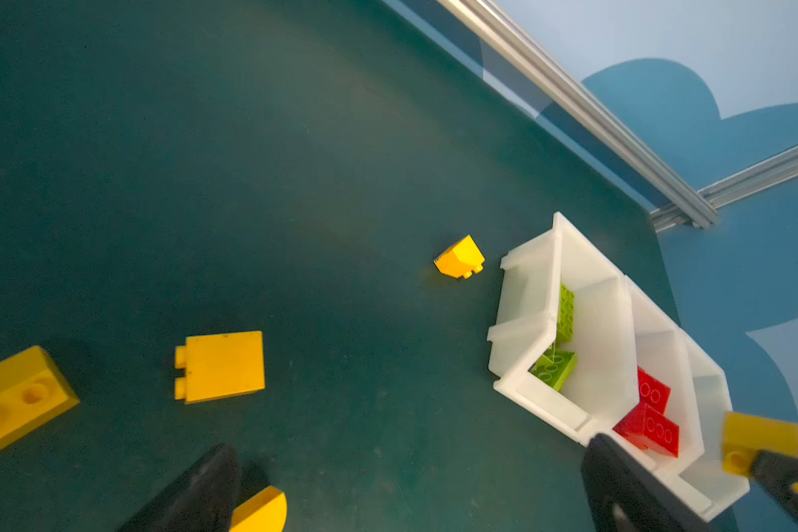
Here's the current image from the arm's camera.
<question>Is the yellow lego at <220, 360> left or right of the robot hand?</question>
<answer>left</answer>
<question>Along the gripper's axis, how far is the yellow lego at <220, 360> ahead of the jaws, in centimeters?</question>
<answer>8.4</answer>
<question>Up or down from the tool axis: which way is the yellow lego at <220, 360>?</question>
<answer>down</answer>
